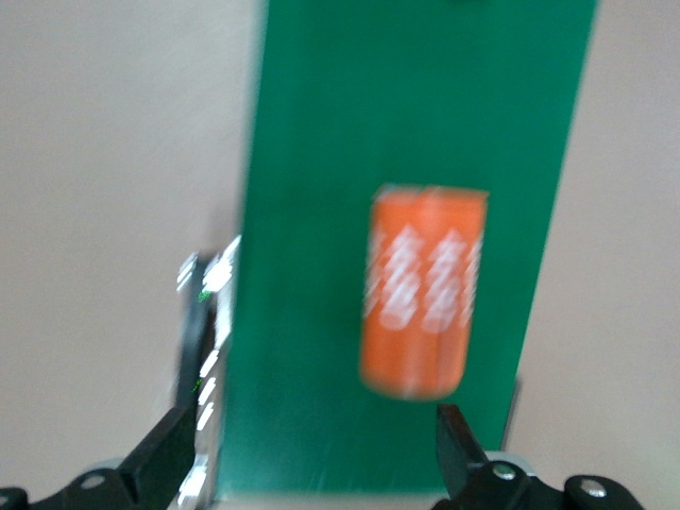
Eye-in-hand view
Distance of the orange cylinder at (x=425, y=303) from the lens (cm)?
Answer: 17.8 cm.
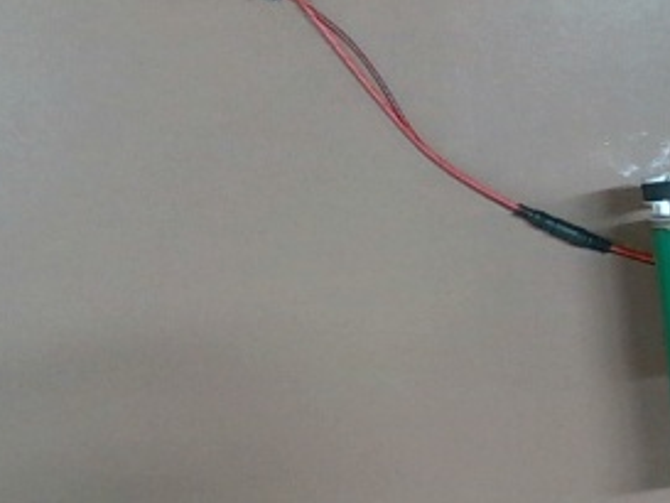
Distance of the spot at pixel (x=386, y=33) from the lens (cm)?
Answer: 56.2 cm.
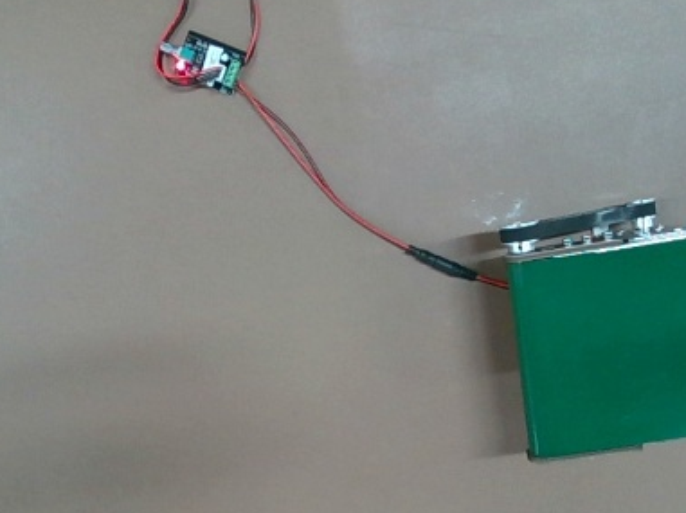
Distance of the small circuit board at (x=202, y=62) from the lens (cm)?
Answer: 54.7 cm.
